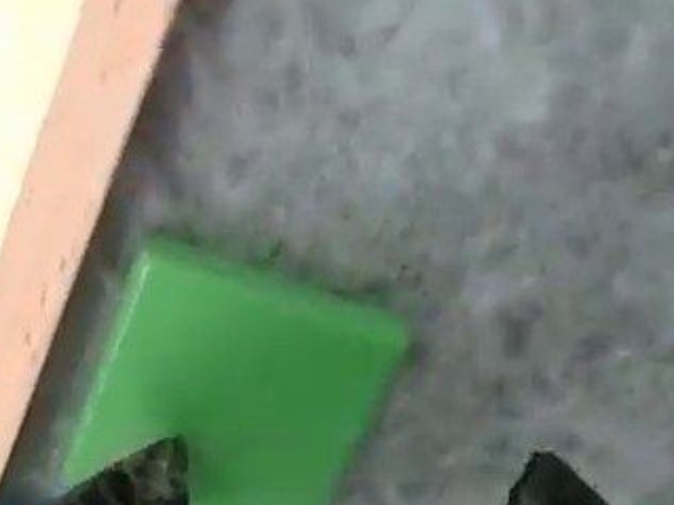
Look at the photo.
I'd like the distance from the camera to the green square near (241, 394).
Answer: Looks like 11.9 centimeters.
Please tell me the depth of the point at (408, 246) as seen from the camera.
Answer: The point at (408, 246) sits about 12.5 centimeters away.
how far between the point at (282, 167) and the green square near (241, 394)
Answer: The distance is about 2.9 centimeters.
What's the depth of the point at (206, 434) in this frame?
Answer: It's roughly 12.0 centimeters from the lens.
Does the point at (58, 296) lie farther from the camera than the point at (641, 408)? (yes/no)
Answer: no
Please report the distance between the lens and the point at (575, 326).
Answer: It's about 13.0 centimeters away.
